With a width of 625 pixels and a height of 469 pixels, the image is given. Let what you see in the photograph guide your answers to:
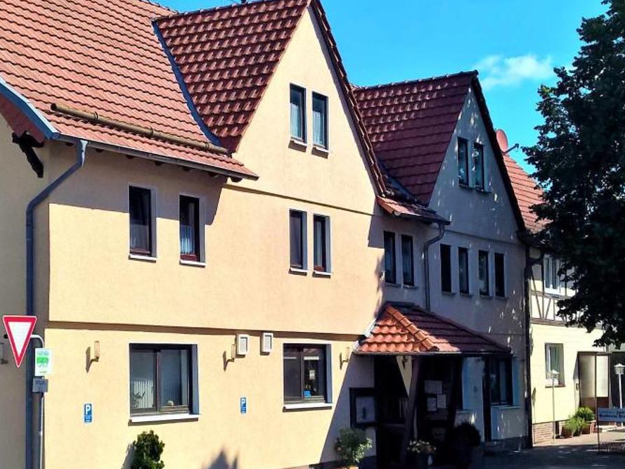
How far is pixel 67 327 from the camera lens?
19.2 metres

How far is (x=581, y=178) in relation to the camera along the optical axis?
1202 inches

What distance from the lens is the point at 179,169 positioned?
22025 millimetres

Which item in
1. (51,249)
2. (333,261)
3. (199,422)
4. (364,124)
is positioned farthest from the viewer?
(364,124)

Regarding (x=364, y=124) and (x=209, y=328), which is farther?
(x=364, y=124)

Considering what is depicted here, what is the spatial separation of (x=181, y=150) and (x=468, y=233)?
14.0 metres

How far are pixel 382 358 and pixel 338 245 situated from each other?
10.2 ft

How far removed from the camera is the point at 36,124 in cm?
1829

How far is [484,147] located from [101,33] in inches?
591

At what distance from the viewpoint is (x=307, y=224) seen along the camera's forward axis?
26.0m

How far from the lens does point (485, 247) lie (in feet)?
116

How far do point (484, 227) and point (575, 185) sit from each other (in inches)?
188

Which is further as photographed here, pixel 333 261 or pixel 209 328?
pixel 333 261

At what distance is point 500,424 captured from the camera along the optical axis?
34.4 meters

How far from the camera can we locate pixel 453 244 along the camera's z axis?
33248 mm

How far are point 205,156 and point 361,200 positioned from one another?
22.0 ft

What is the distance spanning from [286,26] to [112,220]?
732 centimetres

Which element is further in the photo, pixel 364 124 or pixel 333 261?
pixel 364 124

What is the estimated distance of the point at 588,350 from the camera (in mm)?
44903

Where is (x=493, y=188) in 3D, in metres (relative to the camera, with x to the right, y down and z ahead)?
(5.27, -1.34, 36.28)

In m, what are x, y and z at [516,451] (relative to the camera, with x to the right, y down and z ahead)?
(5.66, 6.04, 34.92)

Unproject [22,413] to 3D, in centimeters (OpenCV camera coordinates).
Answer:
(-444, 274, 1877)

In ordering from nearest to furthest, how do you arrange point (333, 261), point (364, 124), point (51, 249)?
point (51, 249), point (333, 261), point (364, 124)
